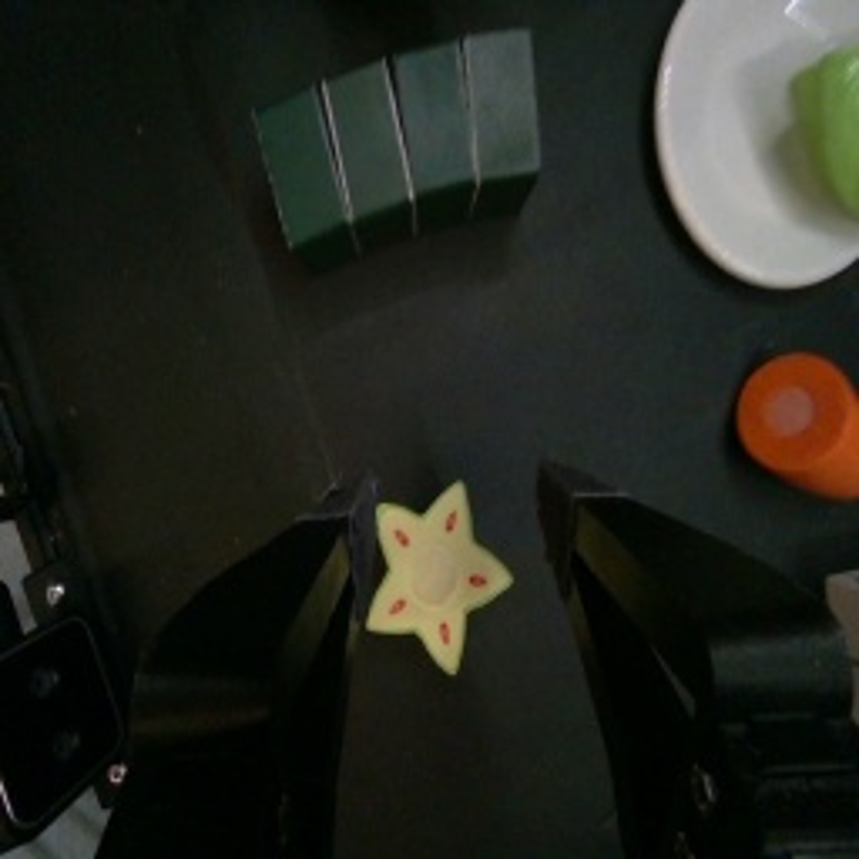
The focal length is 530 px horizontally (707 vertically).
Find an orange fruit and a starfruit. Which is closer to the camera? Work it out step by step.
Orange fruit: at (800, 421), depth ≈ 19.8 cm
Starfruit: at (434, 572), depth ≈ 17.8 cm
Comparison: 17.8 < 19.8
Closer to the camera: starfruit
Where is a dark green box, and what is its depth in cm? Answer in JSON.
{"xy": [404, 135], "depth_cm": 17.5}
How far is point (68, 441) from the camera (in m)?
0.21
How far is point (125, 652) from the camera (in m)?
0.21
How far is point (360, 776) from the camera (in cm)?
21.7
